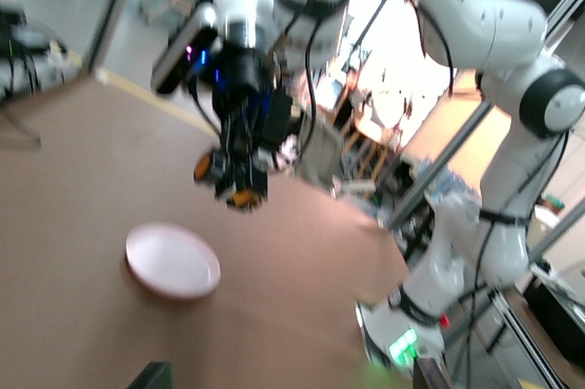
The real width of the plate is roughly 0.181 m.
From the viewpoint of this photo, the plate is 0.815 m away.
